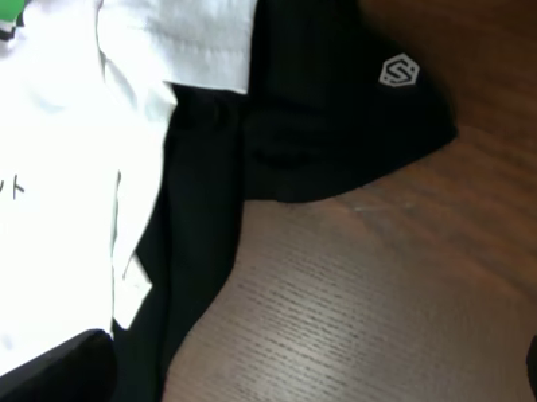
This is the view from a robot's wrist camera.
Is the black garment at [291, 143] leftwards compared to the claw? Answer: Yes.
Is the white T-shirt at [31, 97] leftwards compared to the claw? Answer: Yes.
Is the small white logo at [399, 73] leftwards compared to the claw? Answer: No.
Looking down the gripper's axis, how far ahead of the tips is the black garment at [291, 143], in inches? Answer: Along the gripper's pointing direction, the black garment at [291, 143] lies ahead of the fingertips by 5.2 inches.
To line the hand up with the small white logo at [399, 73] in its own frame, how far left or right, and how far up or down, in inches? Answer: In the gripper's frame, pointing the fingers straight at the small white logo at [399, 73] calls for a shift of 1.4 inches to the right and 1.3 inches up.
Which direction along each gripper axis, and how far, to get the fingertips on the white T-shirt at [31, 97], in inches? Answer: The TCP reaches the white T-shirt at [31, 97] after a tool-frame translation of 5.8 inches to the left, 0.8 inches up and 5.8 inches forward.
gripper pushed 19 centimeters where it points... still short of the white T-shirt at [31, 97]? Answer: No.
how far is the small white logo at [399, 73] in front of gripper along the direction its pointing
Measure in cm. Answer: The small white logo at [399, 73] lies ahead of the gripper tips, along the gripper axis, by 14.3 centimeters.
